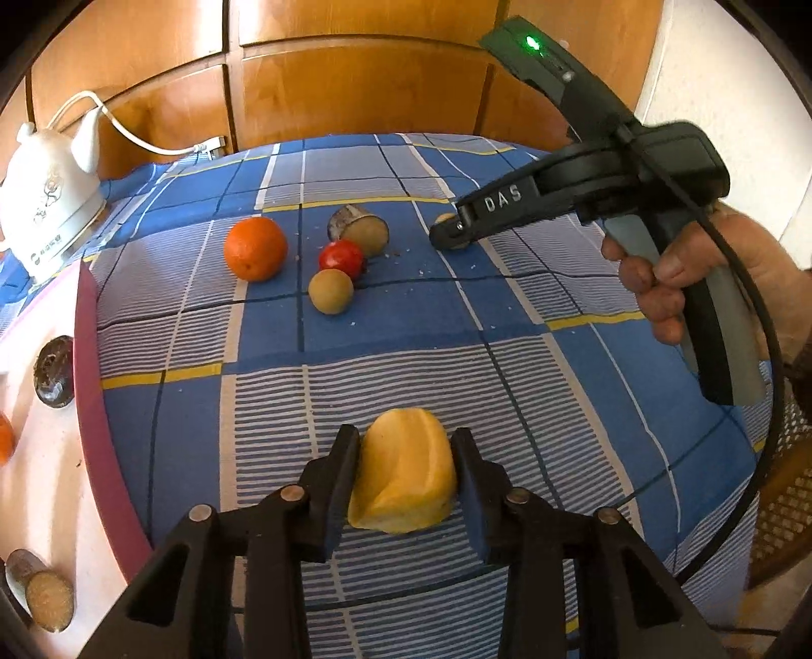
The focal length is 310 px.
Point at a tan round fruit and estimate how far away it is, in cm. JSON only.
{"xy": [331, 287], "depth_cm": 15.2}
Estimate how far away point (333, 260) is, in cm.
16.5
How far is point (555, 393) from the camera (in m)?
0.147
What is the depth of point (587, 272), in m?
0.220
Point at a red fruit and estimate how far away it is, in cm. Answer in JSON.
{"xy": [342, 255], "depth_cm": 16.6}
